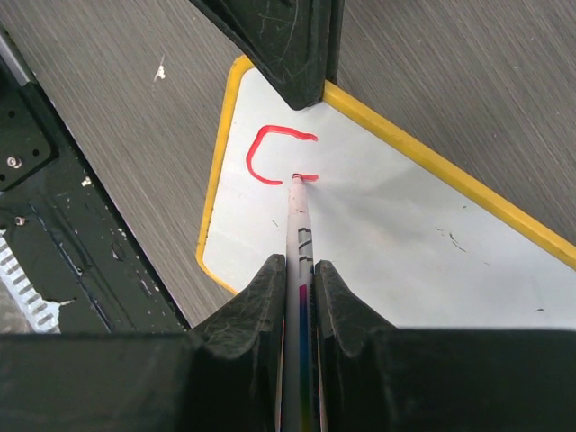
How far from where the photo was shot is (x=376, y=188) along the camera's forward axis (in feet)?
0.544

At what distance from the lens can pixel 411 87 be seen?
1.019 ft

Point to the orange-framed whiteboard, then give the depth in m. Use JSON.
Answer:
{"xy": [400, 234], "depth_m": 0.176}

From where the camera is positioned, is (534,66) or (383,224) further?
(534,66)

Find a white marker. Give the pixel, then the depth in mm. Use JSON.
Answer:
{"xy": [301, 225], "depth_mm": 149}

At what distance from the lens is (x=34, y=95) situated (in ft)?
1.177

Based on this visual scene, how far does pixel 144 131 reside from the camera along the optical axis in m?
0.347

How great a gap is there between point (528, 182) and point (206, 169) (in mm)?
266

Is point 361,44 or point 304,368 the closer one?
point 304,368

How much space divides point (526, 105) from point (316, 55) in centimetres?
24.5

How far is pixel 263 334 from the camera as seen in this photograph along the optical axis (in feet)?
0.260

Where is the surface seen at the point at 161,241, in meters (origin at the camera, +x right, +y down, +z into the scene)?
(-0.112, 0.023, 0.350)

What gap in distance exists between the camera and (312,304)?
0.394 ft

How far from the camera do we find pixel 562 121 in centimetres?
29.4

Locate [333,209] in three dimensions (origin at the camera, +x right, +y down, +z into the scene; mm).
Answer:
(22, -3, 189)

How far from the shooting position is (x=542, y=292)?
0.156 m

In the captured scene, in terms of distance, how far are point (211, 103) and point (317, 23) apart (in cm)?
22.6

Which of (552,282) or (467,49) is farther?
(467,49)

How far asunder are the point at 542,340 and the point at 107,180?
1.224 feet
